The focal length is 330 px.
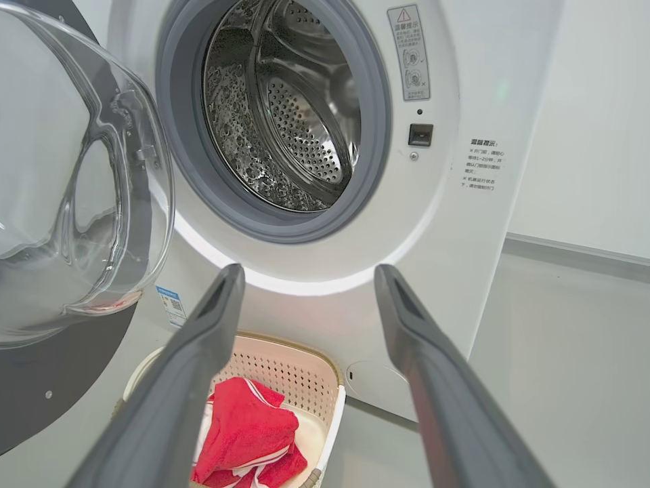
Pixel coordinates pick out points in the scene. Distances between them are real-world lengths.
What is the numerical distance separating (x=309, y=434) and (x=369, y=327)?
21.8 cm

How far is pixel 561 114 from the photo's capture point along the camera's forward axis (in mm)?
779

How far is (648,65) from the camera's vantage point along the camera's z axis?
679mm

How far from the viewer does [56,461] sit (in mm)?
474

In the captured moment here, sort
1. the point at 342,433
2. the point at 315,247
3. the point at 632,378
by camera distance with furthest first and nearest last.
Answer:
the point at 632,378 → the point at 342,433 → the point at 315,247

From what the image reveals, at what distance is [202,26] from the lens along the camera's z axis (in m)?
0.420

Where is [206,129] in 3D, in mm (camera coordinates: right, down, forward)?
(-189, -182, 525)

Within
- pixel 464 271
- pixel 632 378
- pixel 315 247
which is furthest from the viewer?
pixel 632 378

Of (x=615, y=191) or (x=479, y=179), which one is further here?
(x=615, y=191)

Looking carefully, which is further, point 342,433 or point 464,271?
point 342,433

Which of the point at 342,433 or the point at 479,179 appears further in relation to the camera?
the point at 342,433

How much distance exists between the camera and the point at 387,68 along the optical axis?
12.86 inches

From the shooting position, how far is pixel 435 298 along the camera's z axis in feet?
1.316

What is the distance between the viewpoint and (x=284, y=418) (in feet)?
1.570

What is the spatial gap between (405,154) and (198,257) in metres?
0.362

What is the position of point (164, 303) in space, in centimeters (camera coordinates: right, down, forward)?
(-33.4, 12.1, 66.0)

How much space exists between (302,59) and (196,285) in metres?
0.505

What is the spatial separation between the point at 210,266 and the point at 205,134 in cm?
20.7

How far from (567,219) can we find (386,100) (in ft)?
2.522

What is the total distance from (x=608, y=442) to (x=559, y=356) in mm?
183

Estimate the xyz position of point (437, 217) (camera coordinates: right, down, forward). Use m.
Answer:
(0.112, -0.028, 0.354)

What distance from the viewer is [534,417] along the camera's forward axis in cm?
57.2

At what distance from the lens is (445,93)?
0.314 m
